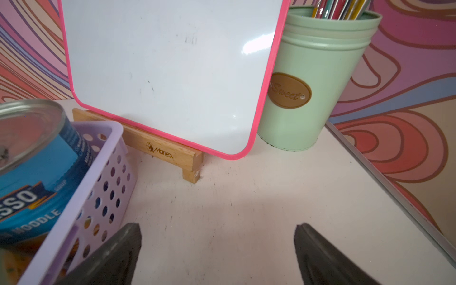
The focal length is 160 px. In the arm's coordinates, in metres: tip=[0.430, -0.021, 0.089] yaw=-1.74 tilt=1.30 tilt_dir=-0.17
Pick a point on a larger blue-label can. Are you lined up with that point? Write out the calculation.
Larger blue-label can: pixel (37, 168)
Spot straight below the gripper: (218, 267)
Gap right in the image ≈ -0.114 m
Gap up in the image ≈ 0.024 m
Image right, in the arm's axes = (cos(yaw), sin(yaw)) = (cos(-1.74), sin(-1.74)) = (-0.168, -0.986)
Image up, in the arm's axes = (-sin(yaw), cos(yaw)) = (0.986, -0.168)
Move = gap right × image right + gap up × image up = -0.114 × (-0.168, -0.986) + 0.024 × (0.986, -0.168) = (0.043, 0.108) m
New position = tip + move = (0.430, -0.021) + (0.043, 0.108) = (0.473, 0.087) m
Length of the move = √(0.043² + 0.108²) = 0.116 m
Lined up (within 0.02 m)? 0.116 ≥ 0.02, so no
